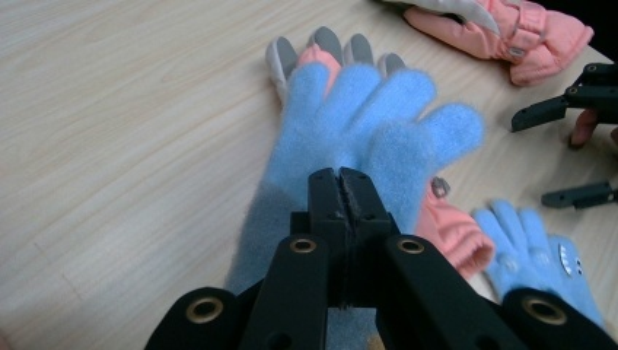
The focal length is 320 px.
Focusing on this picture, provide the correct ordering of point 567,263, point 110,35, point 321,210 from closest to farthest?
1. point 321,210
2. point 567,263
3. point 110,35

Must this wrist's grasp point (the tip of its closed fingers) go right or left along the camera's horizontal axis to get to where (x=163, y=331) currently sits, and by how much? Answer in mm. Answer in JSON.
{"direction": "left", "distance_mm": 33}

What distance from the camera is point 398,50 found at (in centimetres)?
31.3

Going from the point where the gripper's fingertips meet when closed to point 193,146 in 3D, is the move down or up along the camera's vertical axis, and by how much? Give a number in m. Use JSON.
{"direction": "up", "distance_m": 0.028}

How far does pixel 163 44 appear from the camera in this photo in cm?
26.1

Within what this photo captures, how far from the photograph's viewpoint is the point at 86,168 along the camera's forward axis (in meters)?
0.20

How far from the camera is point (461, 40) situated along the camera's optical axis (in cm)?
31.1

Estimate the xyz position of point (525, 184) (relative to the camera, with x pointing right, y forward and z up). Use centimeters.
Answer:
(18.3, 26.5, -0.8)

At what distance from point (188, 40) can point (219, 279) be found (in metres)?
0.20

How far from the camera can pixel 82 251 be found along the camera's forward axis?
0.601 ft

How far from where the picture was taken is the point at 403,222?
98 mm

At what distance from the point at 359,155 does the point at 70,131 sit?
0.677 ft

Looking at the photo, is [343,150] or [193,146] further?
[193,146]

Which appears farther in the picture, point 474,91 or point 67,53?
point 474,91

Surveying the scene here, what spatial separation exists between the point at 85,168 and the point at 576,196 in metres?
0.34

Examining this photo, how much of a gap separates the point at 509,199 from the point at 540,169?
0.05 metres

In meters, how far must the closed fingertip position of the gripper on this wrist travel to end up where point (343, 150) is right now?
0.02

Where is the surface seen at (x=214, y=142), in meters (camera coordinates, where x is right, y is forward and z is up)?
(-0.068, 0.230, 0.024)

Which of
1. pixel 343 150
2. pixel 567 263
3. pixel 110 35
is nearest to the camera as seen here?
pixel 343 150

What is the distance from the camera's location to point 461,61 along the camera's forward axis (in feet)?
1.06

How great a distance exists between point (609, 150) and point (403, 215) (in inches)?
13.04

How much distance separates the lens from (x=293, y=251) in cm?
6.9

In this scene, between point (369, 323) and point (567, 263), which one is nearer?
point (369, 323)

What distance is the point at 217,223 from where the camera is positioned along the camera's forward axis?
0.670 ft

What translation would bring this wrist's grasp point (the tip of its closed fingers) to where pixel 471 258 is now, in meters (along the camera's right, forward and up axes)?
(0.089, 0.078, -0.043)

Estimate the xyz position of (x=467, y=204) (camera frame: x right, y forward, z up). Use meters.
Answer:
(0.123, 0.245, -0.023)

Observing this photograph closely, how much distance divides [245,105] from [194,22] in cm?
10.0
